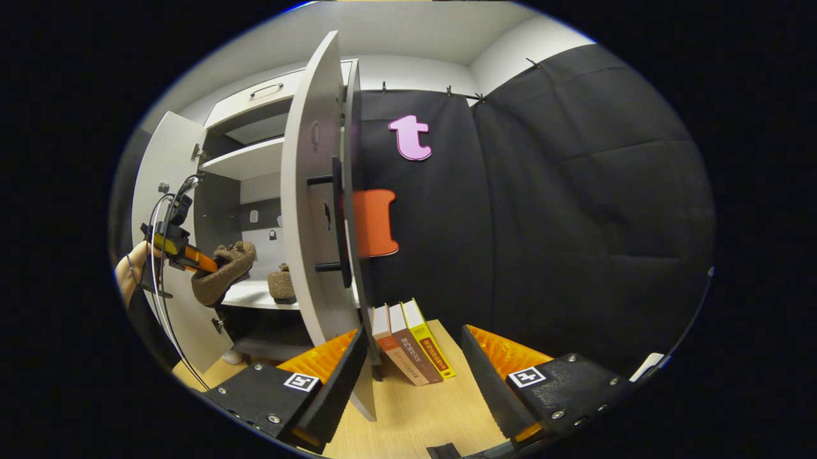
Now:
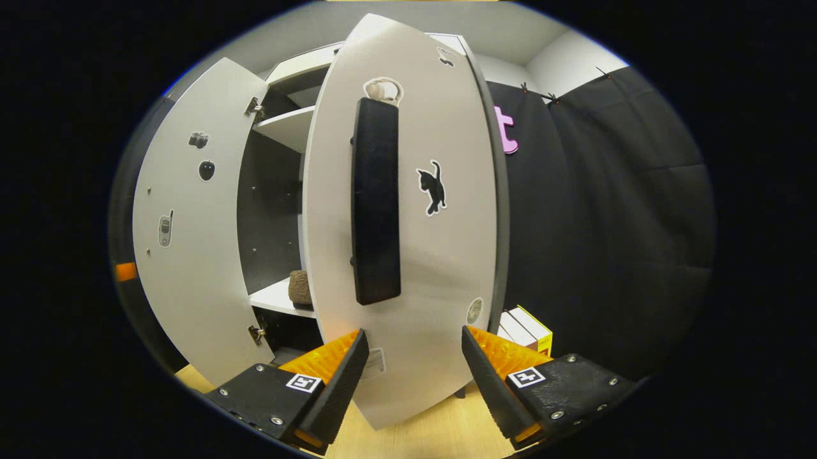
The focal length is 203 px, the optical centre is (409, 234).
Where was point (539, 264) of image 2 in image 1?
[456, 260]
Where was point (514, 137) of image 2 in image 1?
[427, 143]
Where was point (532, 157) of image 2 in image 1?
[445, 161]
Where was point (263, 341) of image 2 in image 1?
[223, 330]
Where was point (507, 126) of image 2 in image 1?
[421, 133]
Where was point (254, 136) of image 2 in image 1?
[201, 175]
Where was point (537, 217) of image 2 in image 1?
[448, 216]
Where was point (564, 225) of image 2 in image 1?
[482, 222]
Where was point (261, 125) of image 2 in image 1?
[206, 166]
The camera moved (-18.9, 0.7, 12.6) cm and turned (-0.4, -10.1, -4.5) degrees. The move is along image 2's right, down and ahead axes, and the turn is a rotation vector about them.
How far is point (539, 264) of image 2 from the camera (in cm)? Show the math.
In image 1: (456, 260)
Lens distortion: too large to triangulate
Estimated depth ≈ 72.1 cm
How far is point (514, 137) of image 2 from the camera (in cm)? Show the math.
In image 1: (427, 143)
Lens distortion: too large to triangulate
Estimated depth ≈ 71.2 cm
